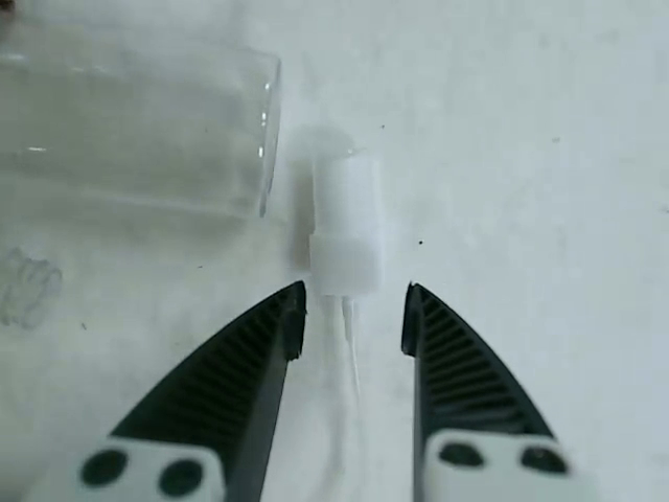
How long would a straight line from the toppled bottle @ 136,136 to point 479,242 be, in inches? 4.6 inches
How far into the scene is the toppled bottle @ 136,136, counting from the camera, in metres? 0.145 metres
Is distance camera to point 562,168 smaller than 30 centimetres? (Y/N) Y
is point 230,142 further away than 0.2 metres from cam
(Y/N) N
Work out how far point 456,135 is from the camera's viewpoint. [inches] 6.1 inches
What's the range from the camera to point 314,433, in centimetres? 17.2 centimetres
